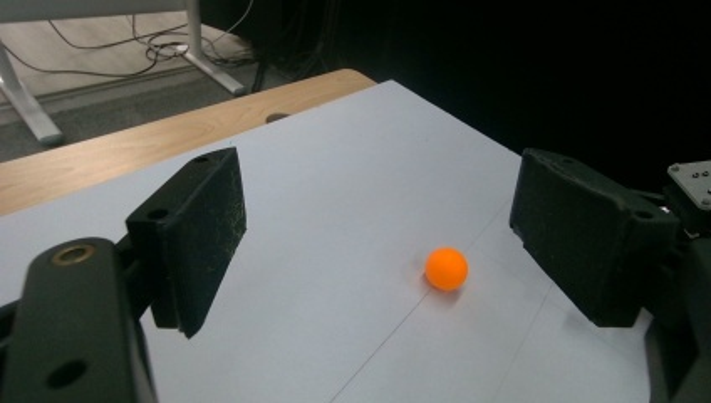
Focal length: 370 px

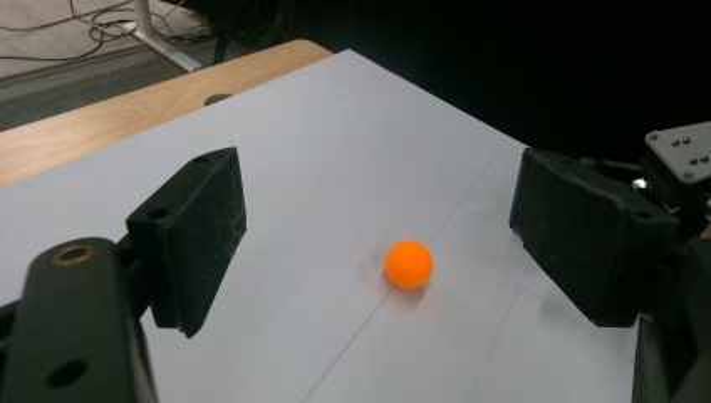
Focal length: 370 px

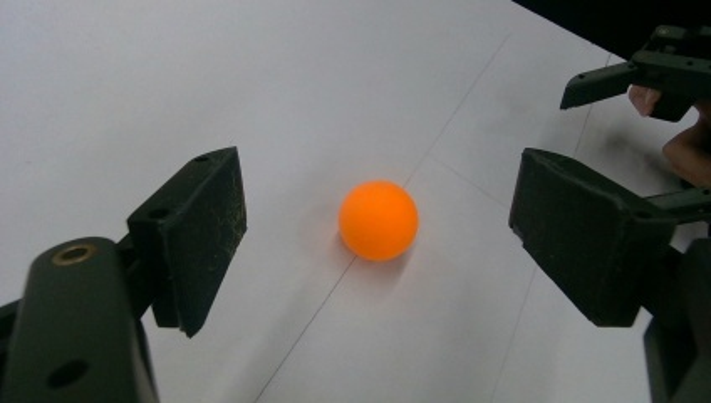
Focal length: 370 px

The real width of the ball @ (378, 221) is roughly 4 centimeters.
